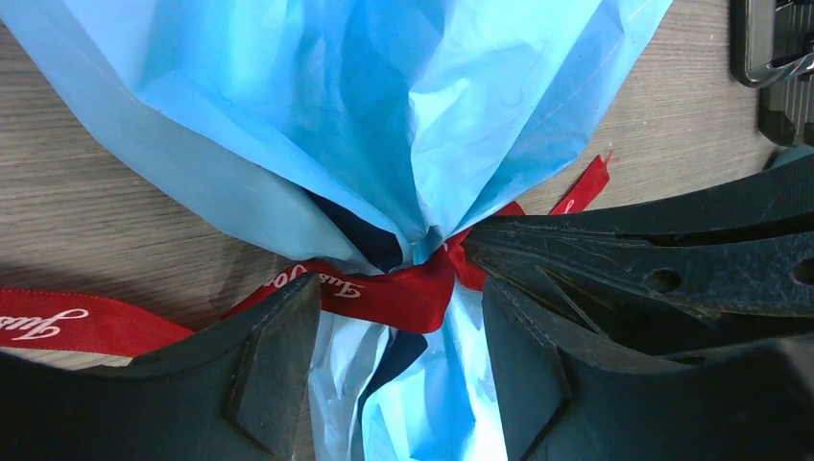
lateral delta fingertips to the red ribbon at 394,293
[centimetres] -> 0.1 cm left.
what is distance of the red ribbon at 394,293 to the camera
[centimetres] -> About 13.3 cm.
